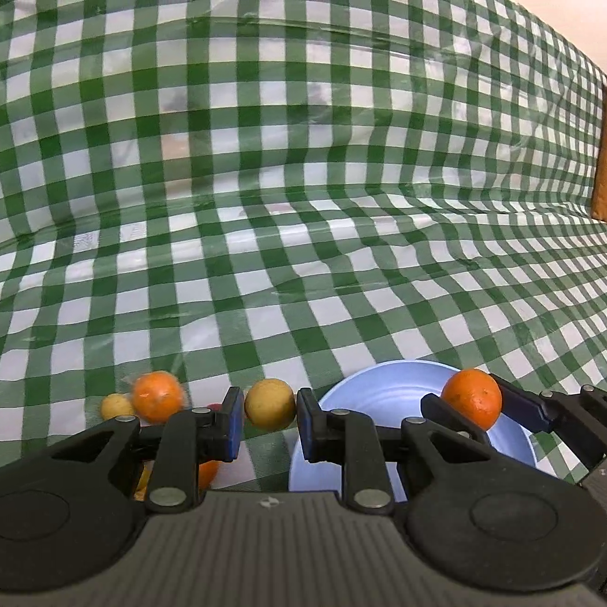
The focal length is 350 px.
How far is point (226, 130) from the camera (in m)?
0.377
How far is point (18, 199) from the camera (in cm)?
32.8
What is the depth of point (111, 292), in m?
0.324
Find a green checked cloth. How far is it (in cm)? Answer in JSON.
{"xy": [282, 234], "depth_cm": 38.9}
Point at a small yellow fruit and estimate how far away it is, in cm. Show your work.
Position in the image: (270, 404)
Edges: (270, 378), (270, 431)
Apparent size = 431 - 378 = 53 px
Physical size ~ 2.3 cm
Distance from the camera = focal length * physical size / apparent size = 350 * 2.3 / 53 = 15.2 cm
